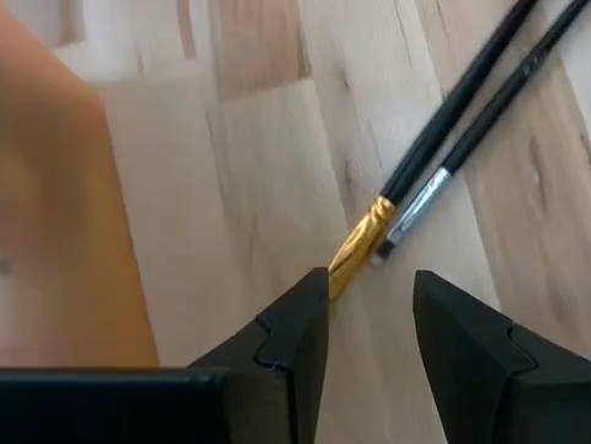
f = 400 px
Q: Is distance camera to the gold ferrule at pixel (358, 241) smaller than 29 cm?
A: yes
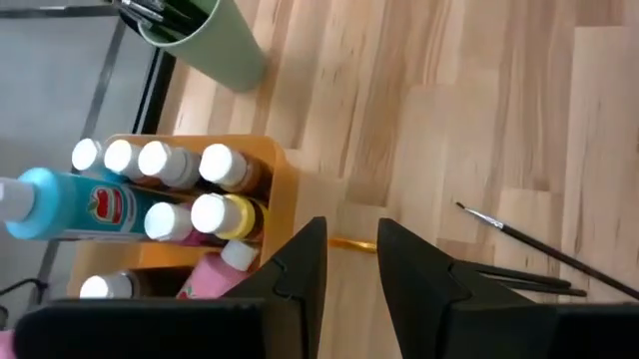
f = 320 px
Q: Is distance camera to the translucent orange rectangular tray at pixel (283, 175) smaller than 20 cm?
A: no
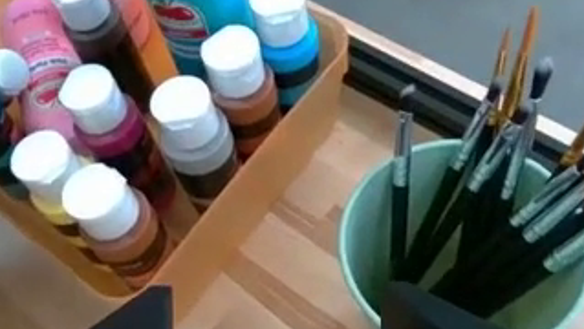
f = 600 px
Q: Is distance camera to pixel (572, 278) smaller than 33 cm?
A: yes
